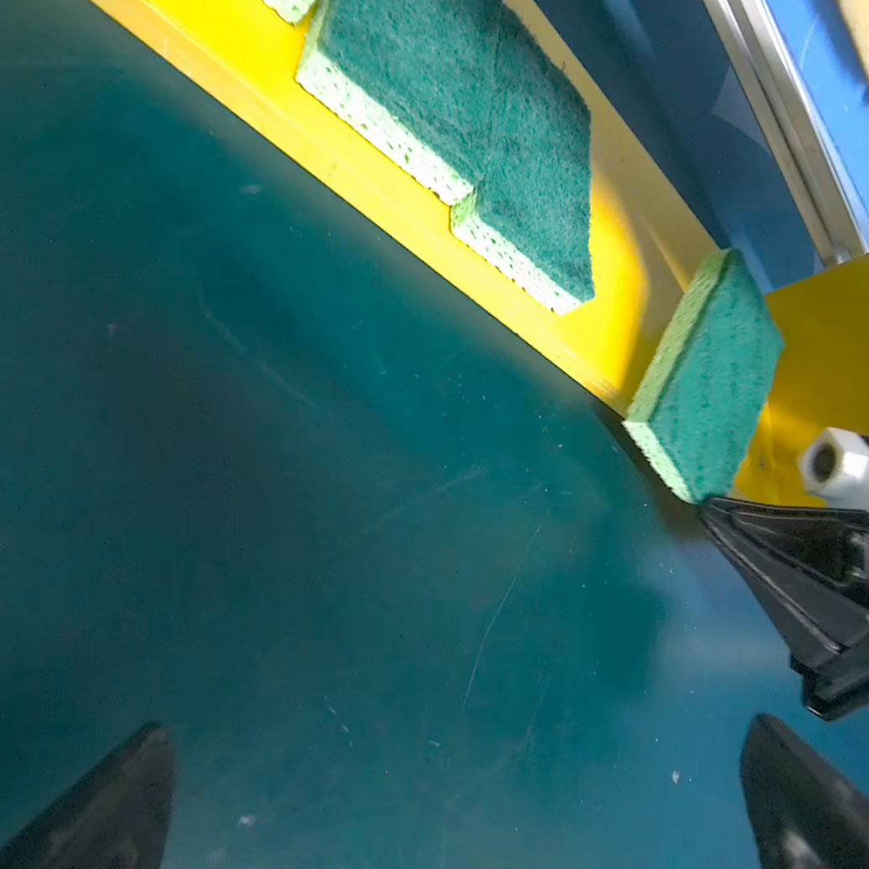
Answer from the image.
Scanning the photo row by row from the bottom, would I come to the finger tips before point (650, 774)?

no

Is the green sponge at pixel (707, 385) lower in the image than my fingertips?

no

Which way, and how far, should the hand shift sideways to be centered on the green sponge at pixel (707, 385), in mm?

right by 124

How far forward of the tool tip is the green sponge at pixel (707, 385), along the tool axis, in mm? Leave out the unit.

188

